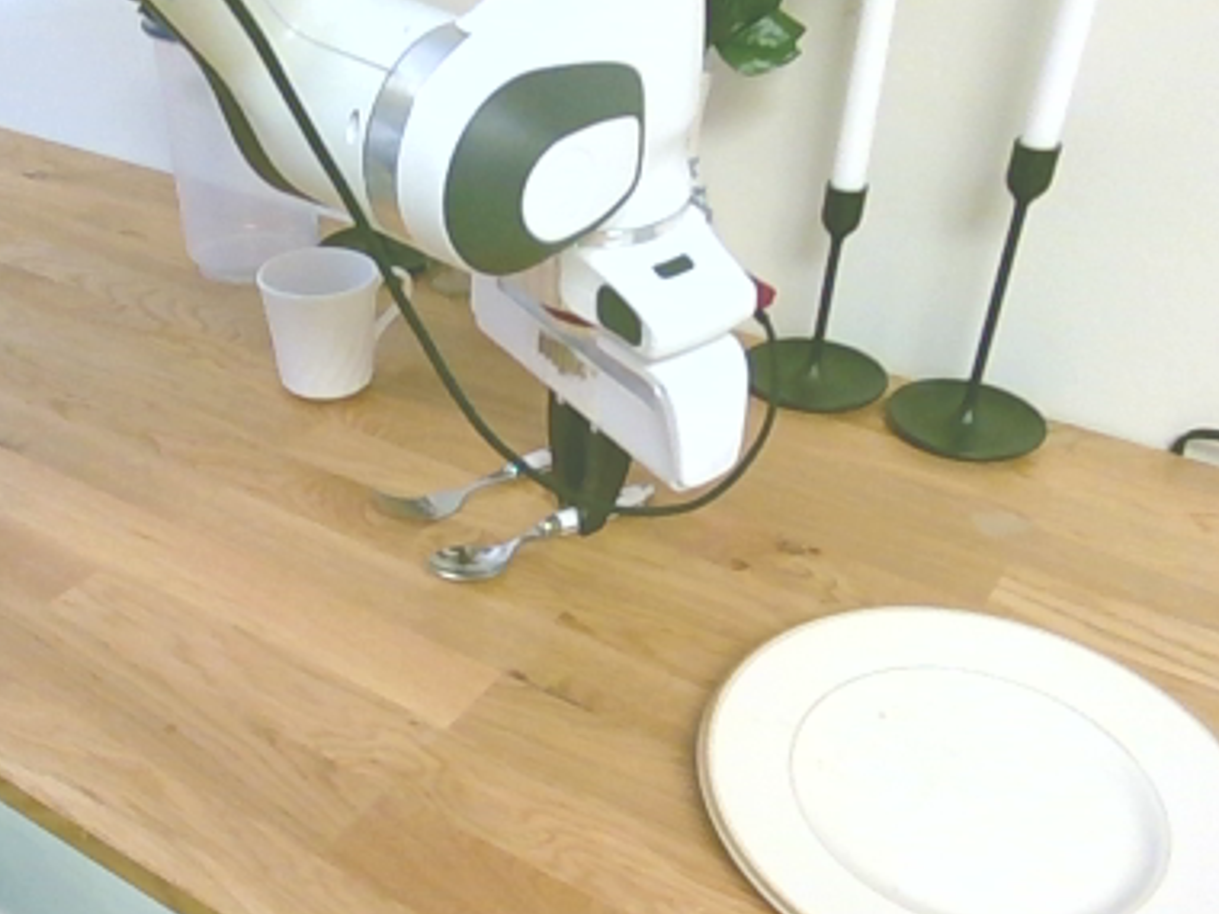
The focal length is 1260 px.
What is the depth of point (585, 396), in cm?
67.1
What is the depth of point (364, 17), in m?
0.519
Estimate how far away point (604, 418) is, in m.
0.664
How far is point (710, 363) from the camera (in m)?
0.597
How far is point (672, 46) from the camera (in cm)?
53.0
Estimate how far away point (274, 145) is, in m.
0.548
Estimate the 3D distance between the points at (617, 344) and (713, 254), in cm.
6.2
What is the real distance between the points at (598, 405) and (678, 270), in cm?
9.6
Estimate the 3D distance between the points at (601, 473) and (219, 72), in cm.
29.5
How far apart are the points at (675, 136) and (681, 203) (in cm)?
3.7
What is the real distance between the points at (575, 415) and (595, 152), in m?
0.218
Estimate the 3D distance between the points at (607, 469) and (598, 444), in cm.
2.1
